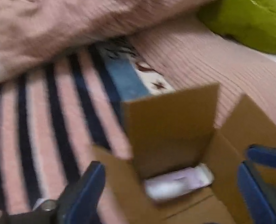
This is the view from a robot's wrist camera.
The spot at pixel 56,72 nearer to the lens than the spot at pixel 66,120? No
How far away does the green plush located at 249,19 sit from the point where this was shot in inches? Approximately 19.0 inches.
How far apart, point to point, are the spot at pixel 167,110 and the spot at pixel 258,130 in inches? About 4.5 inches.
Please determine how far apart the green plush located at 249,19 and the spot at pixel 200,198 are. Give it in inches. About 19.6 inches, straight-line.
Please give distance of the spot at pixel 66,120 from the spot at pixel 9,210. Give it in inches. I get 7.9 inches.
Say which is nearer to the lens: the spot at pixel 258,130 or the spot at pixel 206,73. Closer: the spot at pixel 258,130
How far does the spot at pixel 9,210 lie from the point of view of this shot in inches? About 9.5 inches.
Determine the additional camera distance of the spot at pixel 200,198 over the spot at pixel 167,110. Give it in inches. Around 3.1 inches deeper.
